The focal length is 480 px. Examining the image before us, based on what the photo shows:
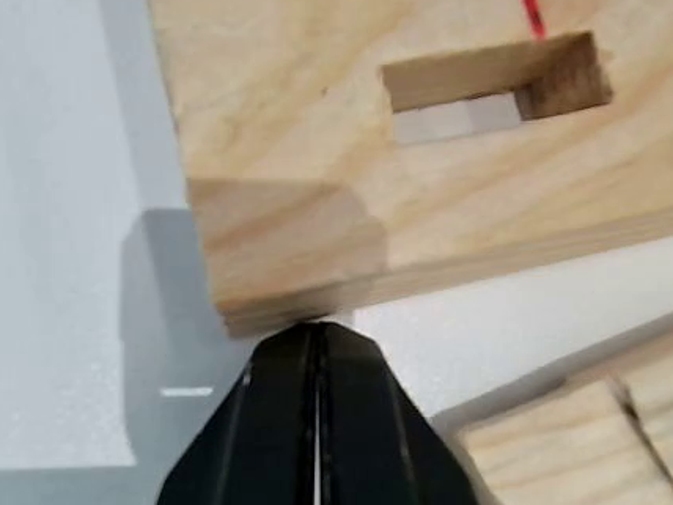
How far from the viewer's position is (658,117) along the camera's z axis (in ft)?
0.306

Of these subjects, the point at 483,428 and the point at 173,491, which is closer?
the point at 173,491

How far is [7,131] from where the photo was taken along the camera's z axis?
4.22 inches

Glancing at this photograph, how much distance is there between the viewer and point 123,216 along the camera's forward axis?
0.106 m

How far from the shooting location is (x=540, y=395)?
4.14 inches

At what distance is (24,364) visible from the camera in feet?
0.318

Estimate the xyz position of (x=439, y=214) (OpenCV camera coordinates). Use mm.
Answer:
(18, -6, 84)

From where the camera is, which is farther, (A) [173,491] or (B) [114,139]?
(B) [114,139]

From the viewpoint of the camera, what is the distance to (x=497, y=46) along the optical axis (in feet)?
0.306

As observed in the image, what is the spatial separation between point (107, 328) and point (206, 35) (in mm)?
62

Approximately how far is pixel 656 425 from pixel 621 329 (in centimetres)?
2.3

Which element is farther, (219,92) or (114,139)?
(114,139)

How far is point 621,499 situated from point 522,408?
2.5 centimetres

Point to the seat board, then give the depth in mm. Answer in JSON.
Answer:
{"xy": [286, 25], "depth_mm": 87}

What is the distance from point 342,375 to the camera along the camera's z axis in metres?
0.073

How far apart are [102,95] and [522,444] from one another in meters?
0.118

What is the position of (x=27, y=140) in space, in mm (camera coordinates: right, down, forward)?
(-69, -25, 107)

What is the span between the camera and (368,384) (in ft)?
0.235
